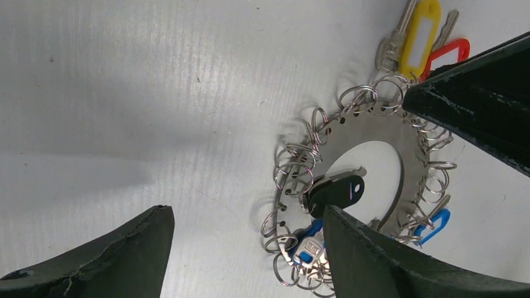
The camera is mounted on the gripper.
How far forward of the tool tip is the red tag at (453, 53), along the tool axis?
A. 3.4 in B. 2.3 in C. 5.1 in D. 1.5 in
C
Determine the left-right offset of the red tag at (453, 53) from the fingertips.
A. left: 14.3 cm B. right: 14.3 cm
B
